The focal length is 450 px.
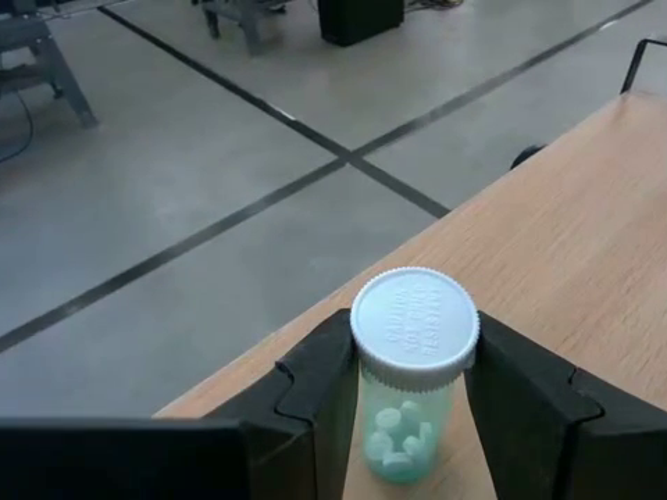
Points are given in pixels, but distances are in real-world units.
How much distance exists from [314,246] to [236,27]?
2.553 meters

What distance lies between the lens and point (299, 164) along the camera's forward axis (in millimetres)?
2033

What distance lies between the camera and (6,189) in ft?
7.171

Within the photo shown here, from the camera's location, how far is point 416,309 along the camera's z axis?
0.092m

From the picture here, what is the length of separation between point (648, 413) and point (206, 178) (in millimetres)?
2097

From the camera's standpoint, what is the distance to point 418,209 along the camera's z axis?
170.9 cm

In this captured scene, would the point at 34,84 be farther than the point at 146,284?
Yes

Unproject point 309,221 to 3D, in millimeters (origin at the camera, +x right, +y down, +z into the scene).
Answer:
(-88, -109, 1744)

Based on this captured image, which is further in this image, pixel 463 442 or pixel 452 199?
pixel 452 199

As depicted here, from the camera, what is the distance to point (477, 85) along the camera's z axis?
2383 millimetres

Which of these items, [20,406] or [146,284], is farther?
[146,284]

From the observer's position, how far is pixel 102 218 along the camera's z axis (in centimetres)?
193.2

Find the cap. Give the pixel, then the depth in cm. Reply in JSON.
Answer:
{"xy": [416, 327], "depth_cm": 8.9}

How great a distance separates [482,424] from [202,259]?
1.670m

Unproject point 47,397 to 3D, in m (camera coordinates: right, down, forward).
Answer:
(-0.817, 0.427, 1.364)

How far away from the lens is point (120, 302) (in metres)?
1.589

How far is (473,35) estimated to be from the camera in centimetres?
291.0

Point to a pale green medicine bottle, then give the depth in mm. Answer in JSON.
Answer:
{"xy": [413, 364], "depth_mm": 85}

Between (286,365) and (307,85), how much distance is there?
270.3cm
